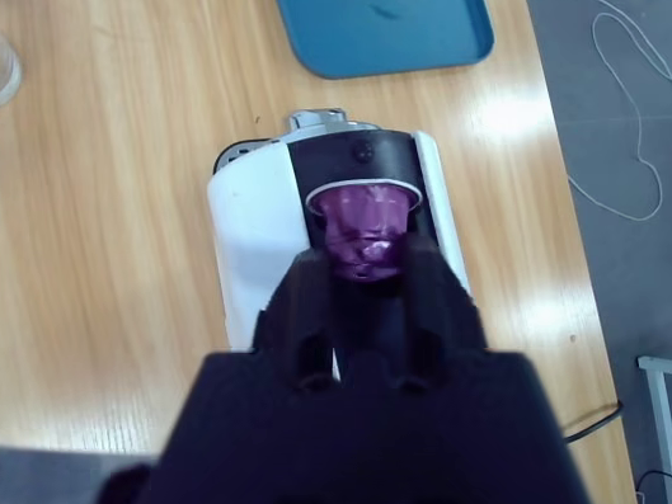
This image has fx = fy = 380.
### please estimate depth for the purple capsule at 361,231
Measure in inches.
4.3 inches.

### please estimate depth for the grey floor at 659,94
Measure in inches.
68.8 inches.

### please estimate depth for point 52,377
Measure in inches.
11.1 inches.

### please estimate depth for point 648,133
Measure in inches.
66.3 inches.

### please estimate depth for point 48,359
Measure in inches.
11.2 inches.

